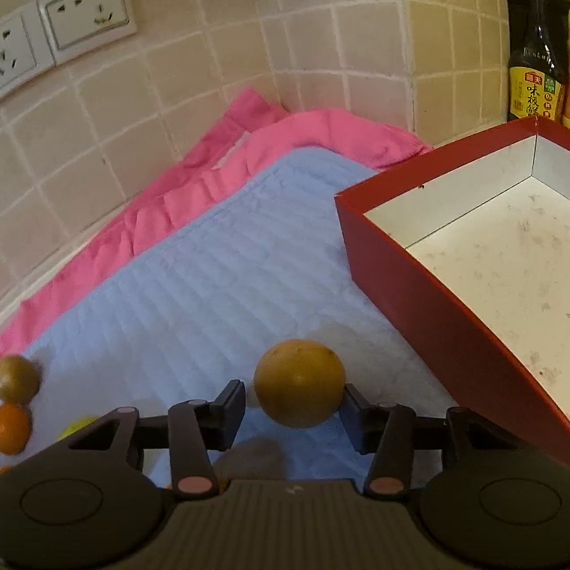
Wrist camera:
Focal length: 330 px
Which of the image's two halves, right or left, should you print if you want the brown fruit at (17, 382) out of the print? Right
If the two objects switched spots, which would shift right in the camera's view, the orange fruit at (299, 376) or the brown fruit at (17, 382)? The brown fruit
